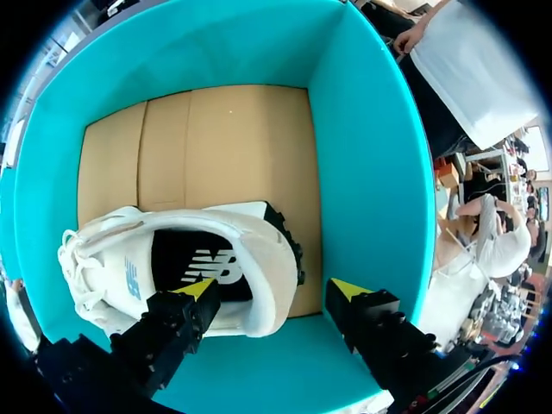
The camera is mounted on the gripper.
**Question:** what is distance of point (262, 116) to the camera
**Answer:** Looks like 18.6 centimeters.

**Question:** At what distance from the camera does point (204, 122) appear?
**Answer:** It's roughly 17.8 centimeters from the lens.

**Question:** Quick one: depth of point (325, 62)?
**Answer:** 12.9 centimeters, roughly.

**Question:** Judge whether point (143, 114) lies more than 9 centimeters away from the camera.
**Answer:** Yes.

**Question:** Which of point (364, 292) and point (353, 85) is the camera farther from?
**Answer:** The more distant is point (353, 85).

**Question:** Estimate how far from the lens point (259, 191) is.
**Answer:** Around 18.7 centimeters.

